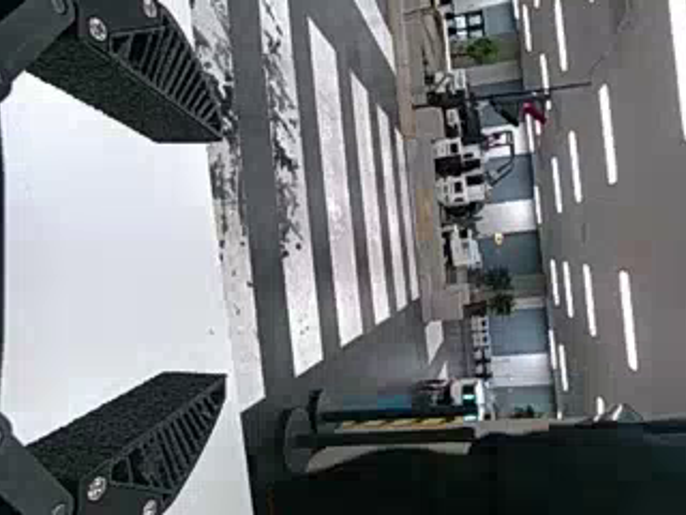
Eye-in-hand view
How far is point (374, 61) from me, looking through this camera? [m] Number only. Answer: 5.05
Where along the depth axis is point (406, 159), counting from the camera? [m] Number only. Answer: 6.37
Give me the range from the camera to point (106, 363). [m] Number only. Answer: 0.38
